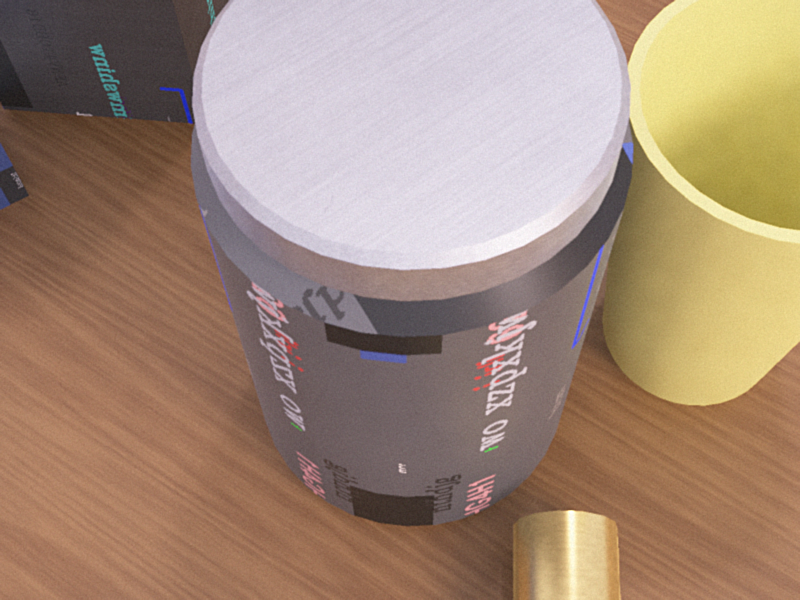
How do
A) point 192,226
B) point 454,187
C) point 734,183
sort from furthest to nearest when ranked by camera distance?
point 192,226
point 734,183
point 454,187

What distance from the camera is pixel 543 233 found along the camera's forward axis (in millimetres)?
187

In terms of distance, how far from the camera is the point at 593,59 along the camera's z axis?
0.202 metres

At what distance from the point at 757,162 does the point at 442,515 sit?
12.7cm

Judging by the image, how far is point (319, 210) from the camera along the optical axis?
0.614 ft

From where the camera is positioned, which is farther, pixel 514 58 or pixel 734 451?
pixel 734 451

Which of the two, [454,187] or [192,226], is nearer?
[454,187]

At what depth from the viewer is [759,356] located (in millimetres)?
284

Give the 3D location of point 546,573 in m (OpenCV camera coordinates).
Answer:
(0.036, 0.067, 0.274)

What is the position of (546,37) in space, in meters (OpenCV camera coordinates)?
(0.027, -0.048, 0.205)

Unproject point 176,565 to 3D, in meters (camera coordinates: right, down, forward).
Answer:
(-0.060, 0.072, 0.301)

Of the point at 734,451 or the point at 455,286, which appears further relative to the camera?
the point at 734,451

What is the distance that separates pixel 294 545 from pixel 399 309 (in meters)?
0.128

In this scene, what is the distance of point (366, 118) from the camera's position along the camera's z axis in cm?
19.6

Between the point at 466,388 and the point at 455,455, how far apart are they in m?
0.037

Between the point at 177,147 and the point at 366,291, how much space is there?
0.633 feet

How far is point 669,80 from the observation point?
0.269 m

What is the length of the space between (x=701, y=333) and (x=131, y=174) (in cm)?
19.0

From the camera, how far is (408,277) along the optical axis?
18.6 centimetres

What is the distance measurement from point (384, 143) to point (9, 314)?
7.37 inches

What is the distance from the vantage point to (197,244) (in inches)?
13.72

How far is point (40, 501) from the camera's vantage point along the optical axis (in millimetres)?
309

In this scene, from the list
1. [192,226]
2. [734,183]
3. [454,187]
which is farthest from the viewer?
[192,226]
